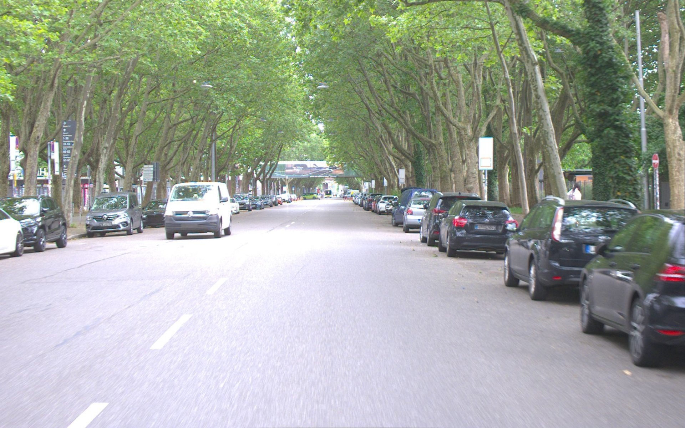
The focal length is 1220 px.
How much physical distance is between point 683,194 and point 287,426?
42.0 metres

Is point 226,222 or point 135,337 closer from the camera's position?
point 135,337

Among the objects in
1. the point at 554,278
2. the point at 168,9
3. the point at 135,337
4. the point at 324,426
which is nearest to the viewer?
the point at 324,426

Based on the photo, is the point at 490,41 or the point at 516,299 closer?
the point at 516,299

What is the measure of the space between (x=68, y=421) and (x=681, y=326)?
5.37 metres

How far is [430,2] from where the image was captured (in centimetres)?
3451

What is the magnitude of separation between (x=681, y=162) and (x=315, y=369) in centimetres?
3970

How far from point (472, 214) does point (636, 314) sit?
18.1 meters

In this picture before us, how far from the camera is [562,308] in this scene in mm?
16981

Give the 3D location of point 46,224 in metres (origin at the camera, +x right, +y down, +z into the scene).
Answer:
(-8.16, 0.42, 34.01)

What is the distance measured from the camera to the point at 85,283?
65.3ft

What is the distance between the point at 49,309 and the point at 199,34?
136 feet

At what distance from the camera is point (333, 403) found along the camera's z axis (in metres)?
8.78

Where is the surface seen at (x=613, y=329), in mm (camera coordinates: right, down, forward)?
(3044, 1329, 13620)

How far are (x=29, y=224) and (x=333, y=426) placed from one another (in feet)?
82.4

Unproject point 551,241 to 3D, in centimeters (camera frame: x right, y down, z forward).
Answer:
(304, 46, 1761)

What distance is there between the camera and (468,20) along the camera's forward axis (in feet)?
131

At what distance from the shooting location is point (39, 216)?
34.0 metres

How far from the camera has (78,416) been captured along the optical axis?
827 centimetres

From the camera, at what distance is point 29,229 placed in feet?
104

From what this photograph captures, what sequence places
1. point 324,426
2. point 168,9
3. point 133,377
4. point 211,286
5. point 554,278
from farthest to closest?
point 168,9, point 211,286, point 554,278, point 133,377, point 324,426

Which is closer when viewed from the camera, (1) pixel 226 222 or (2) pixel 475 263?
(2) pixel 475 263

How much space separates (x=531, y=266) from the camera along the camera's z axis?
19.2 metres
